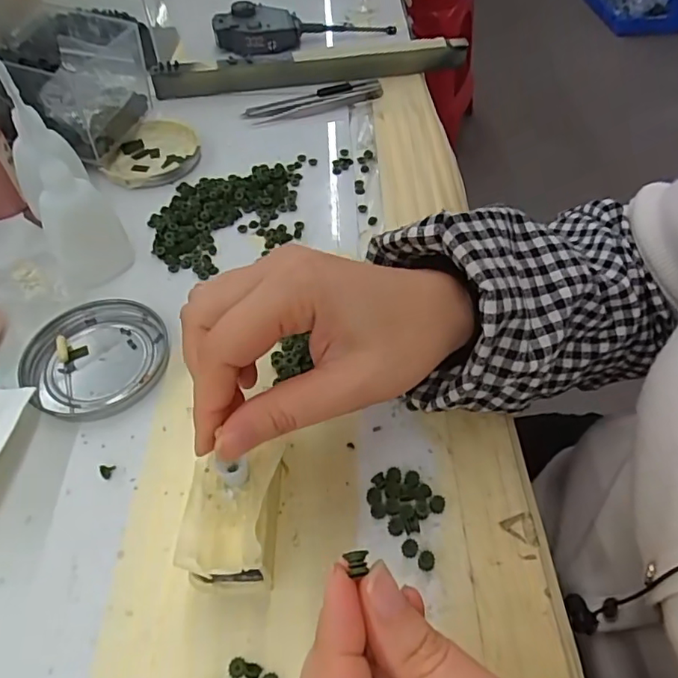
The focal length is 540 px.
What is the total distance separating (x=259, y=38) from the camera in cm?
53.1

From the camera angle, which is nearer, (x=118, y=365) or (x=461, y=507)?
(x=461, y=507)

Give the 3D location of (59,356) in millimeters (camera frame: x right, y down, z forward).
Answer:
(-163, 10, 324)

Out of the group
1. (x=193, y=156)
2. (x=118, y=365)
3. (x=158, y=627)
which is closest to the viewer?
(x=158, y=627)

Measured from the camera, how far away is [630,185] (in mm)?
2379

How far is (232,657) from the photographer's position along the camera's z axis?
0.761ft

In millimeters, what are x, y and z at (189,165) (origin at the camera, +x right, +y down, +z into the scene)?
(-119, -139, 432)

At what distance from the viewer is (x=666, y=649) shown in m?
0.26

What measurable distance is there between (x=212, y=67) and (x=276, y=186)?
160 millimetres

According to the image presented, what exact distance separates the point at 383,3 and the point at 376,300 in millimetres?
557

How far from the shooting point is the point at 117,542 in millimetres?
262

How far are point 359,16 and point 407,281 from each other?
499 mm

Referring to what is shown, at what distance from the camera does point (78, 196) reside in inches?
12.82

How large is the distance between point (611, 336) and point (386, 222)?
6.70 inches

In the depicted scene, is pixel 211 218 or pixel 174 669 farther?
pixel 211 218

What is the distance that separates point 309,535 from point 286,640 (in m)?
0.04

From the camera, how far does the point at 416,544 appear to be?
10.04 inches

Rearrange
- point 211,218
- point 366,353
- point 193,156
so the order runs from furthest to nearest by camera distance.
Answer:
point 193,156 → point 211,218 → point 366,353

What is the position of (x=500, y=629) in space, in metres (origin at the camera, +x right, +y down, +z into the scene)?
(0.069, 0.124, 0.235)

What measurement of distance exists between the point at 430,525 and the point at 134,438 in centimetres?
16.0

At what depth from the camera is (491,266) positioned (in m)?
0.23

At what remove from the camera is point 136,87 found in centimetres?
45.0

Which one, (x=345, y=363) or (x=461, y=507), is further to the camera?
(x=461, y=507)
